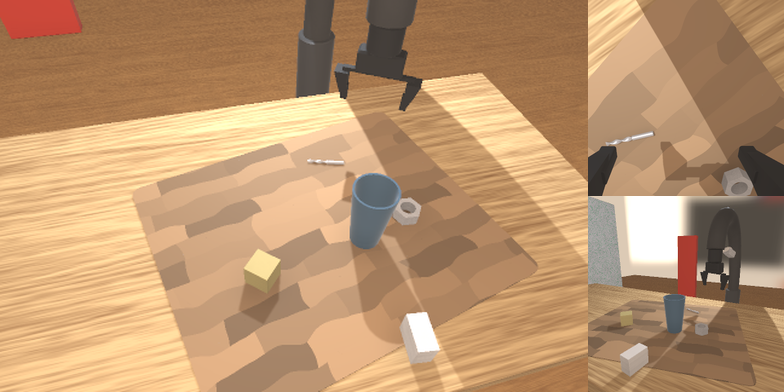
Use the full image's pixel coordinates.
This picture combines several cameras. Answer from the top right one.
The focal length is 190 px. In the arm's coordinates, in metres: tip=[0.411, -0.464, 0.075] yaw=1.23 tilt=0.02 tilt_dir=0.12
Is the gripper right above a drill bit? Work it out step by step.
Drill bit: at (632, 138)
Where the gripper would land: (672, 99)
Gap right in the image ≈ -0.053 m
Gap up in the image ≈ -0.052 m
Image right, in the arm's axes = (cos(yaw), sin(yaw)) = (cos(1.23), sin(1.23)) = (0.334, 0.942)
Image up, in the arm's axes = (-sin(yaw), cos(yaw)) = (-0.942, 0.334)
Move = gap right × image right + gap up × image up = -0.053 × (0.334, 0.942) + (-0.052) × (-0.942, 0.334) = (0.031, -0.067) m
Goal = tip + move = (0.411, -0.464) + (0.031, -0.067) = (0.442, -0.531) m
Distance to move = √(0.031² + (-0.067)²) = 0.074 m
Lined up (within 0.02 m)? 0.074 ≥ 0.02, so no
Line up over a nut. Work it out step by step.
Nut: at (738, 187)
Where the gripper would land: (672, 99)
Gap right in the image ≈ 0.102 m
Gap up in the image ≈ -0.139 m
Image right, in the arm's axes = (cos(yaw), sin(yaw)) = (cos(1.23), sin(1.23)) = (0.334, 0.942)
Image up, in the arm's axes = (-sin(yaw), cos(yaw)) = (-0.942, 0.334)
Move = gap right × image right + gap up × image up = 0.102 × (0.334, 0.942) + (-0.139) × (-0.942, 0.334) = (0.165, 0.050) m
Goal = tip + move = (0.411, -0.464) + (0.165, 0.050) = (0.576, -0.414) m
Distance to move = √(0.165² + 0.050²) = 0.172 m
Lined up to begin with (within 0.02 m)? 0.172 ≥ 0.02, so no
